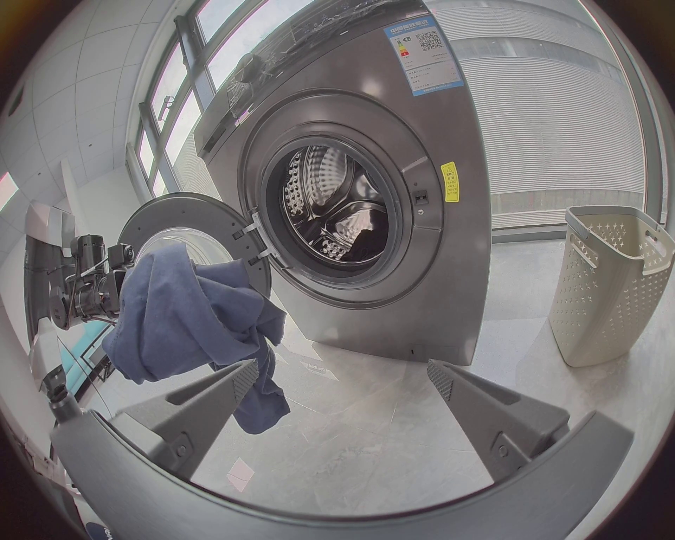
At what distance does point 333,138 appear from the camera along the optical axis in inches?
9.58

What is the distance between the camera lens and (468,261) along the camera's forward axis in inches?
10.00

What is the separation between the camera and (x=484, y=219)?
20.8 cm

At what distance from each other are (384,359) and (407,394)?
0.452 feet

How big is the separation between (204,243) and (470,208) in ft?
1.717

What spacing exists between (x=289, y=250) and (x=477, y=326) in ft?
1.525

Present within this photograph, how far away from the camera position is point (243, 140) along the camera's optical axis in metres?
0.303

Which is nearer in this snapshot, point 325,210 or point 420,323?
point 420,323

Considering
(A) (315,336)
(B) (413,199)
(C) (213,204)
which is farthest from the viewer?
(A) (315,336)

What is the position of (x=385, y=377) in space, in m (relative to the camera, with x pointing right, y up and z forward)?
(0.139, -0.319, 0.482)

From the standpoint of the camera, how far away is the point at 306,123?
9.74 inches

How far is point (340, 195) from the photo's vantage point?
59.6cm

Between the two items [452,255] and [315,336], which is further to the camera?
[315,336]

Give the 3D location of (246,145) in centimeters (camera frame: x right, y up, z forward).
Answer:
(-19.3, 25.9, 30.9)

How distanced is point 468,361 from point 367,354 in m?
0.315

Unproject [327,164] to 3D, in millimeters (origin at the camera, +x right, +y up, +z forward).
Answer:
(-38, 352, 557)

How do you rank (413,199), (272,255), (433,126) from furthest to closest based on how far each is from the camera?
(272,255)
(413,199)
(433,126)

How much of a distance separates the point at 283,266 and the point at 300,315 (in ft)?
0.666

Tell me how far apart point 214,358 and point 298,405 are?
48.0 cm

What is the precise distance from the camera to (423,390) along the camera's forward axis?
0.406m

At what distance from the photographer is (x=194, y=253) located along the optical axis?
353mm

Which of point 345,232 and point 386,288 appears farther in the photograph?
point 345,232

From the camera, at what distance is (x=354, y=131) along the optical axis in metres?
0.228
